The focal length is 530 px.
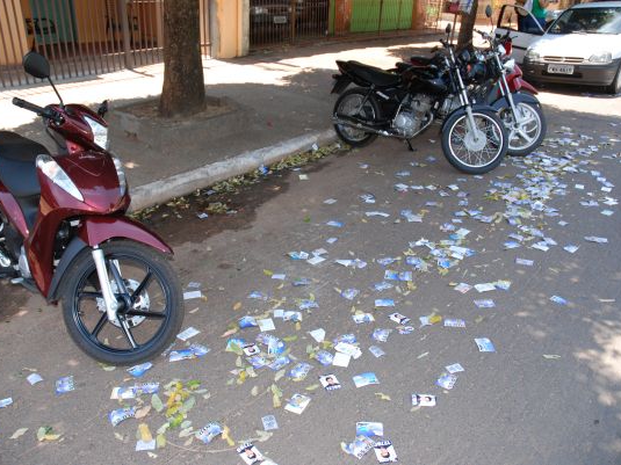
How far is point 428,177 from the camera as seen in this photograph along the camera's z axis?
6.37 metres

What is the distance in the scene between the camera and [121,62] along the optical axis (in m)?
10.7

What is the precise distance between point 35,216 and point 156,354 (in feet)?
3.71

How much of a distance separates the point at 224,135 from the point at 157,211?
195cm

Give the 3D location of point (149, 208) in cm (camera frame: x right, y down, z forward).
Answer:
(-163, -25, 535)

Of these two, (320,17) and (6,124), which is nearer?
(6,124)

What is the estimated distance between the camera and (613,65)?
1063cm

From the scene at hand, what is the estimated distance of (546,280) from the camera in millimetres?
4275

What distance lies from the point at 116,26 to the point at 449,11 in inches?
463

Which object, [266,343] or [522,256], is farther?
[522,256]

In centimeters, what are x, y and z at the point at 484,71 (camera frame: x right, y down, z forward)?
(218, -202, 675)

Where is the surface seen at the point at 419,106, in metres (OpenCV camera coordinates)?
(1.36, -1.58, 6.71)

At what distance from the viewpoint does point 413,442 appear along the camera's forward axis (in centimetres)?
274

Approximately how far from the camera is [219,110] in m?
7.06

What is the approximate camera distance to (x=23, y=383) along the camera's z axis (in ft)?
9.95

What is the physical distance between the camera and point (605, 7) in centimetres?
1162

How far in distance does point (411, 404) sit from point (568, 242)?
2.74 metres

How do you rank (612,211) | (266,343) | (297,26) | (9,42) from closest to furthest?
(266,343) → (612,211) → (9,42) → (297,26)

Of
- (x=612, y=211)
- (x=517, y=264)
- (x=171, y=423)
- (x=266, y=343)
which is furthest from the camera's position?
(x=612, y=211)

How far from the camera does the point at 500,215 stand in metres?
5.41

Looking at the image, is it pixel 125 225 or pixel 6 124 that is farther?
pixel 6 124

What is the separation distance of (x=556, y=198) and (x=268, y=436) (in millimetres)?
4521

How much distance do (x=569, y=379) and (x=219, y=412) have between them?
2066 millimetres
